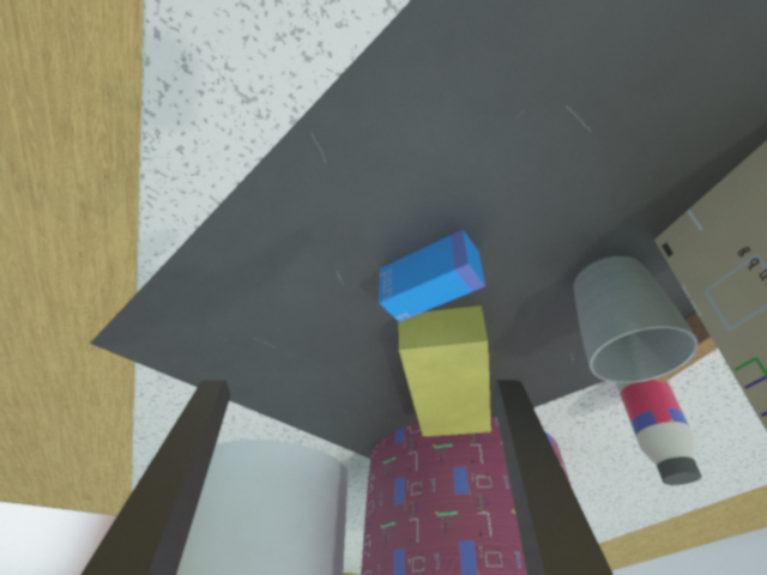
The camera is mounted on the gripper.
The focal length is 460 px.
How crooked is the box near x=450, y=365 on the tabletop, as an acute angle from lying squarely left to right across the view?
80°.

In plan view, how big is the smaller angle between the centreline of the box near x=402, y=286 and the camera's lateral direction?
34°.

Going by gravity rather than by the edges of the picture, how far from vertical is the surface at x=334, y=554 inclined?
0°.

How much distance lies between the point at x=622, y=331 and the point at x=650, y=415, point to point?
0.168 m.

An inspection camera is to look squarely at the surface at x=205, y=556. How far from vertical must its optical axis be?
90°.

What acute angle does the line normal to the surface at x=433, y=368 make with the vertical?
0°.

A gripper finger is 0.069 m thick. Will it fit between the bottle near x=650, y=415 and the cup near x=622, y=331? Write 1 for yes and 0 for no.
1

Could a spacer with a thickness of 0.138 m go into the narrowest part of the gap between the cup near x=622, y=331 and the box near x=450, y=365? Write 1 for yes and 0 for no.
0

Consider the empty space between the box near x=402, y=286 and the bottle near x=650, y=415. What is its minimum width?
0.223 m.

